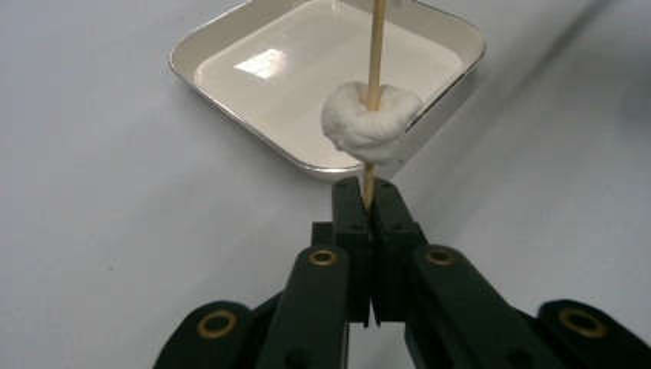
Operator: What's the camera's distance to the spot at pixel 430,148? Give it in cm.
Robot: 17.7cm
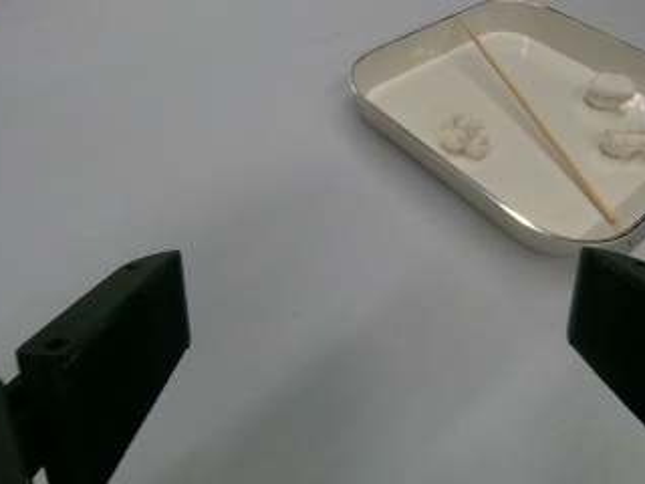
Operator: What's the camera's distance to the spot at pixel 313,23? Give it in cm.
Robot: 28.4cm
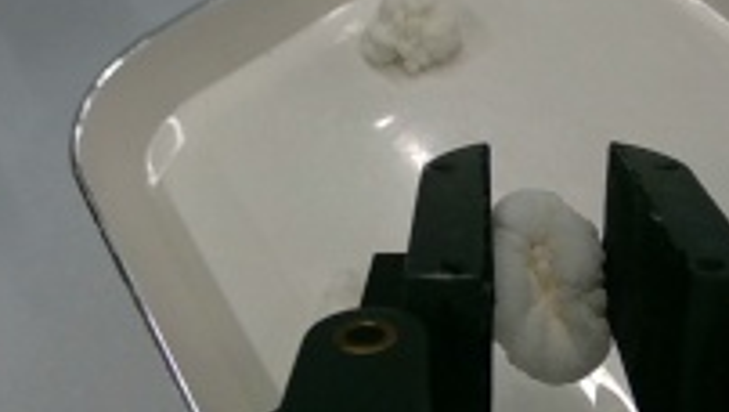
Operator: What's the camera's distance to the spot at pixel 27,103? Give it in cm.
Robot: 22.0cm
